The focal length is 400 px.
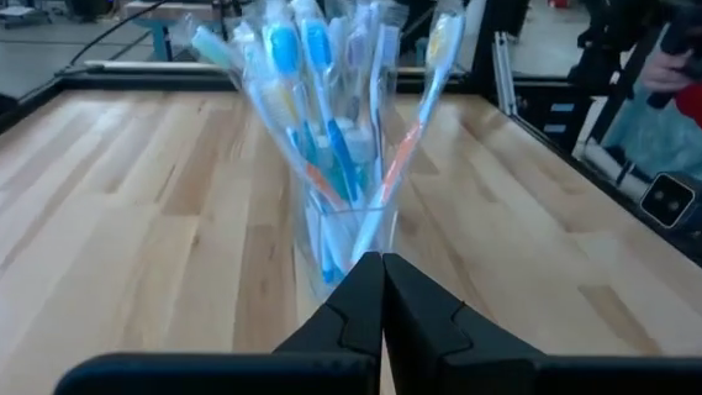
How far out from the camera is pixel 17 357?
0.743 ft

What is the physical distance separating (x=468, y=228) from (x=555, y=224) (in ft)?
0.298

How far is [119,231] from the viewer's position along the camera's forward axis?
13.05 inches

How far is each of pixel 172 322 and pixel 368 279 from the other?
21.9cm

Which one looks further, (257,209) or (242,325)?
(257,209)

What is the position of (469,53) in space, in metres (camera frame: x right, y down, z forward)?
(0.216, -0.263, 0.740)

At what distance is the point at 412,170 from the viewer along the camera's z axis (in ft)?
1.511

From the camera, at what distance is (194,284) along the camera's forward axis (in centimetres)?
28.7

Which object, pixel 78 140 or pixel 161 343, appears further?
pixel 78 140

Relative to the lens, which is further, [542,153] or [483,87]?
[483,87]

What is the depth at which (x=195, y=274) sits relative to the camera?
0.296m

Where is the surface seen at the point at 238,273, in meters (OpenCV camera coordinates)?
(-0.086, 0.058, 0.301)

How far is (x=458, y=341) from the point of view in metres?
0.061

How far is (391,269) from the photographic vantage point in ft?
0.306

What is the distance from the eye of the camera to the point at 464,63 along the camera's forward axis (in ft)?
2.488

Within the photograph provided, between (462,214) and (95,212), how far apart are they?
13.37 inches

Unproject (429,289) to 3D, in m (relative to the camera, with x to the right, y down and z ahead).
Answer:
(0.016, 0.019, 0.082)

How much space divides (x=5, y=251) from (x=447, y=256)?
0.351 meters

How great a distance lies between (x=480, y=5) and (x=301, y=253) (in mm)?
586

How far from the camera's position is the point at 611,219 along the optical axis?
403mm

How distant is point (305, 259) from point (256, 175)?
145mm

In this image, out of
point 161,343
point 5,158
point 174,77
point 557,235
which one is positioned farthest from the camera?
point 174,77

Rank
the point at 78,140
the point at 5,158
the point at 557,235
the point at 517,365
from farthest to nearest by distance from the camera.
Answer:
the point at 78,140 > the point at 5,158 > the point at 557,235 > the point at 517,365
